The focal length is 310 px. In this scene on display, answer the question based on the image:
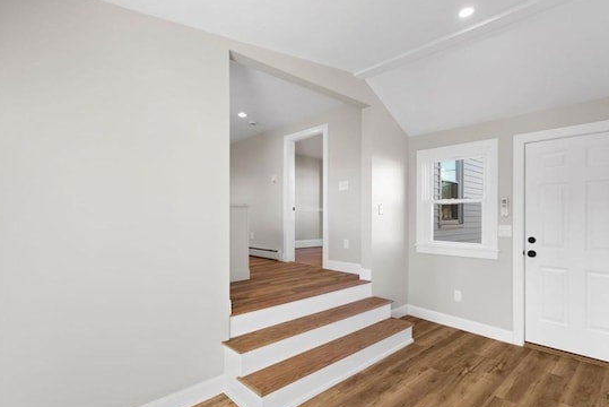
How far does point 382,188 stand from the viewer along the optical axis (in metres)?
3.74

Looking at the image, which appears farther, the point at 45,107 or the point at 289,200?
the point at 289,200

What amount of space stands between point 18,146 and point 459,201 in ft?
13.0

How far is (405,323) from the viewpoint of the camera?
3.16 meters

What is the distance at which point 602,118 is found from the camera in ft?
8.96

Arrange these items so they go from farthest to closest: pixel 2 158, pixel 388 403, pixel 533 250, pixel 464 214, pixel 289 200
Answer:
pixel 289 200 > pixel 464 214 > pixel 533 250 > pixel 388 403 > pixel 2 158

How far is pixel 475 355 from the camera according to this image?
2.88 m

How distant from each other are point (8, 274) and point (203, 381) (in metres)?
1.38

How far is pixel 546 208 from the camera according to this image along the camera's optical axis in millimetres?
3008

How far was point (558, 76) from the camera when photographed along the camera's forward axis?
8.85 feet

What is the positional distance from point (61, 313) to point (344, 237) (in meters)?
3.30

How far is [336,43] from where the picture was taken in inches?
104

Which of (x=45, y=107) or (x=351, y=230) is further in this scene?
(x=351, y=230)

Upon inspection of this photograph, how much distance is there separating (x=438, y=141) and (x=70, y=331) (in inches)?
155

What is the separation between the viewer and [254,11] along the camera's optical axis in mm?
2166

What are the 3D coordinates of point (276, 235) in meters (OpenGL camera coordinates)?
(-0.50, -0.60, -5.56)

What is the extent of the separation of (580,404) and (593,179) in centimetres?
191

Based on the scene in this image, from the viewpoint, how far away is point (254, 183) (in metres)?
6.10

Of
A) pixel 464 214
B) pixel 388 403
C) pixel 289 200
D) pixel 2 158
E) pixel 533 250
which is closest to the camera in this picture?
pixel 2 158

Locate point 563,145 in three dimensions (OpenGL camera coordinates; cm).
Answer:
(250, 56, -293)

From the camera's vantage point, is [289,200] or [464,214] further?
[289,200]

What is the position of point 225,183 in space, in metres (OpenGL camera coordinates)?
(-0.62, 0.15, -2.42)

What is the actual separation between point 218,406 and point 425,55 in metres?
3.35
